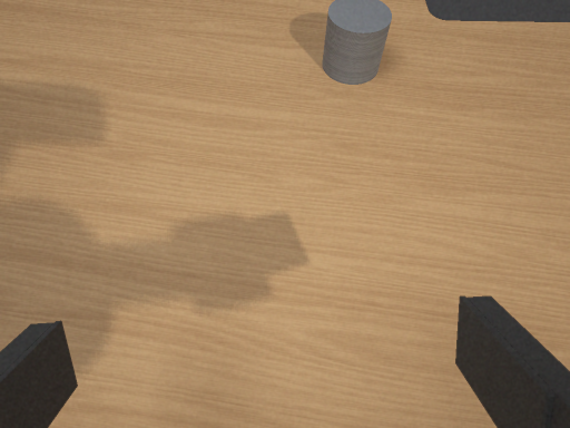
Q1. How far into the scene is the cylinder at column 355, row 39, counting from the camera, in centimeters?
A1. ~24.3 cm

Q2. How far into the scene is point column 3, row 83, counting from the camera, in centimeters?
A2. ~26.7 cm

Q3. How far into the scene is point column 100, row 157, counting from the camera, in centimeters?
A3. ~23.6 cm

